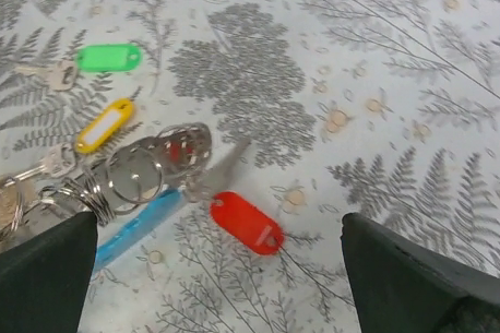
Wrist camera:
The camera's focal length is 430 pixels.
Jaw opening for the red tag at [235, 214]? Answer in a sentence. Answer: Measured across, the red tag at [235, 214] comes to 2.1 centimetres.
How long is the red tag at [235, 214] physically? Answer in a sentence. Answer: The longest visible dimension of the red tag at [235, 214] is 4.9 centimetres.
